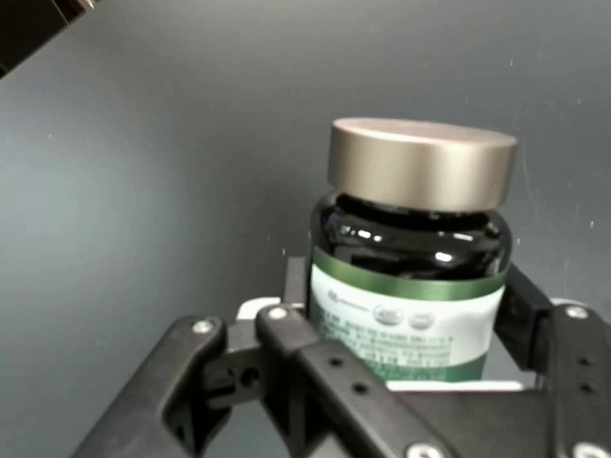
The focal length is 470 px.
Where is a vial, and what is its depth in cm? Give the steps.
Position in the image: (411, 237)
Edges: (311, 245), (510, 256)
Apparent span = sqrt((510 - 311)^2 + (256 - 245)^2) = 199 px
Real span: about 5.7 cm
Distance = focal length * real span / apparent span = 470 * 5.7 / 199 = 13.5 cm
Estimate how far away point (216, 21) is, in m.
0.33
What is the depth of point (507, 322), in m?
0.14
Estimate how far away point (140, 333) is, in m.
0.28
